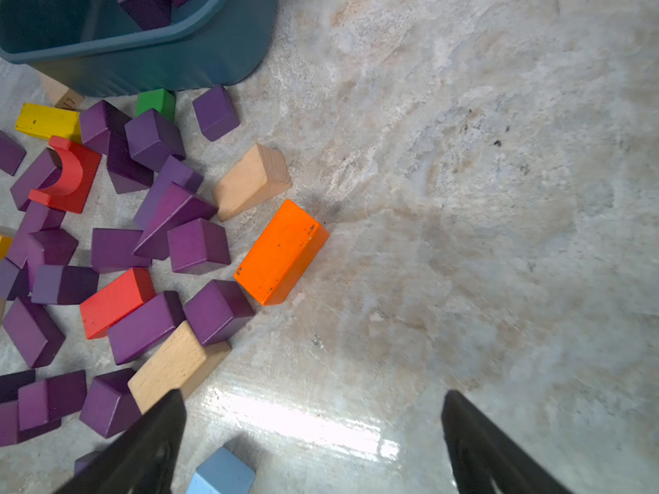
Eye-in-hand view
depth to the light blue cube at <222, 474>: 19.0cm
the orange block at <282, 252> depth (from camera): 19.4cm
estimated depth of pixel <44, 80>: 30.3cm
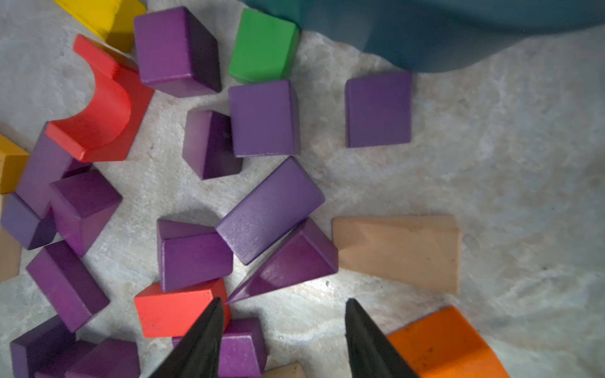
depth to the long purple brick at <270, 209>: 11.5cm
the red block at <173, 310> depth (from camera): 13.8cm
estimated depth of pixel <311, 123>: 11.7cm
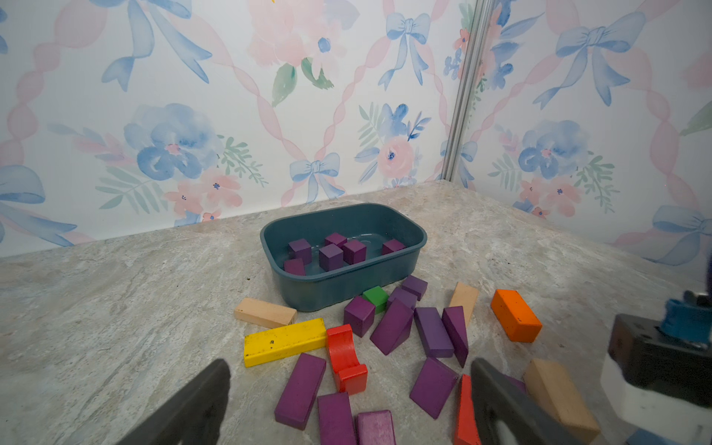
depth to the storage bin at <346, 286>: 32.9cm
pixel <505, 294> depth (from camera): 33.6cm
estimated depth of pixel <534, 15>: 62.1cm
